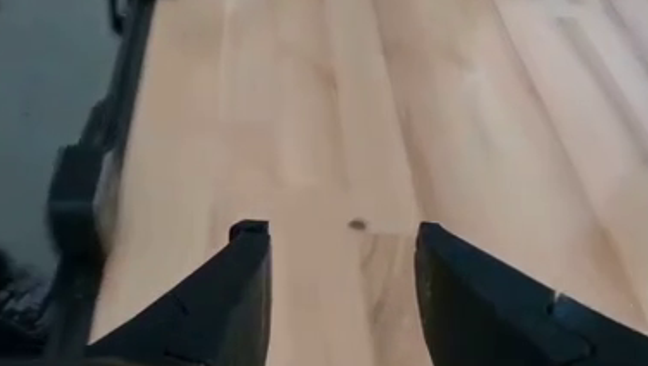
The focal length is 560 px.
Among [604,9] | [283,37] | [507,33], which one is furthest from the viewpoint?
[604,9]

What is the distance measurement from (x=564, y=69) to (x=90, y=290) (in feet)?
1.479

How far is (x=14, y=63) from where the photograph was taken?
39.5cm

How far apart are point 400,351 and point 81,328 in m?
0.170

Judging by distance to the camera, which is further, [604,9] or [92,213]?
[604,9]

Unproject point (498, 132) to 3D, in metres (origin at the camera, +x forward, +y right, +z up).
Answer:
(0.452, 0.140, 0.041)

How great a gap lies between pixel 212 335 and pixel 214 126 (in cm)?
33.9

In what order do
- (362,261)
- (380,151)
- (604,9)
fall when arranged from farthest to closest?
(604,9)
(380,151)
(362,261)

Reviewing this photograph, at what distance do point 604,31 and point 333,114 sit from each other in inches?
13.67

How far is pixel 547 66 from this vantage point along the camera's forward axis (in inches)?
20.72

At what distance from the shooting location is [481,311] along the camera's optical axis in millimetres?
80

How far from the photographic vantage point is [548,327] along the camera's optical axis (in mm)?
69

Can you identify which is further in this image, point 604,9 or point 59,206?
point 604,9

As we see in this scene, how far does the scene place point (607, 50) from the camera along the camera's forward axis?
0.566 metres

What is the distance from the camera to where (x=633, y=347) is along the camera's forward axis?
0.212 feet

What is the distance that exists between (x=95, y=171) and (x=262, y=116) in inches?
5.88

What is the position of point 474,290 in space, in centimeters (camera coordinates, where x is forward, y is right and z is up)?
(8.1, 2.1, -1.5)

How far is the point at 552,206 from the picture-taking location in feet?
1.353

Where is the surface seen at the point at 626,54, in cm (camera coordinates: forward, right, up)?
(56.9, 30.5, 13.1)

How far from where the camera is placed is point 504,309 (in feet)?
0.243

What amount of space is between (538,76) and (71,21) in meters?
0.408

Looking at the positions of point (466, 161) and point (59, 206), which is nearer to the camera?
point (59, 206)

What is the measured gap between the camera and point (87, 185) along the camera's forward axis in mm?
277
